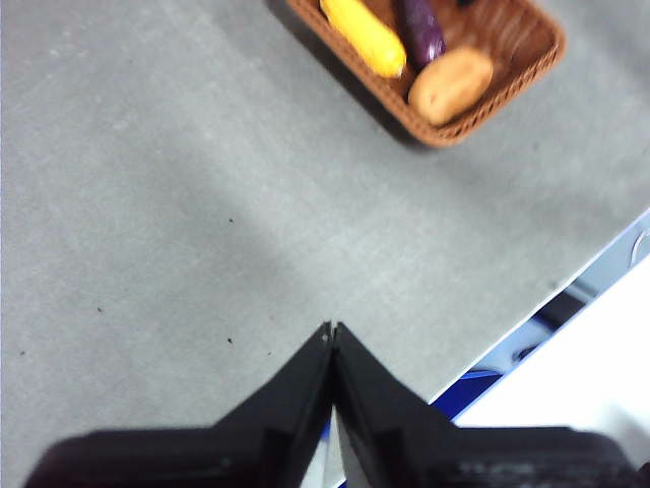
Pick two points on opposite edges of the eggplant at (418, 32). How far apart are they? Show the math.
Real size: about 4.0 cm
Edge pixels: (404, 36), (440, 27)
Apparent size = sqrt((440 - 404)^2 + (36 - 27)^2) = 37 px
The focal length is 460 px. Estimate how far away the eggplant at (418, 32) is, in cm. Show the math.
Distance = focal length * real size / apparent size = 460 * 4.0 / 37 = 49.7 cm
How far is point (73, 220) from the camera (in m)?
0.46
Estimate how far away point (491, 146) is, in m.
0.51
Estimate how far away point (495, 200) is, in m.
0.48
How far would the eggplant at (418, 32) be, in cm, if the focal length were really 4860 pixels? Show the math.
Distance = focal length * real size / apparent size = 4860 * 4.0 / 37 = 525.4 cm
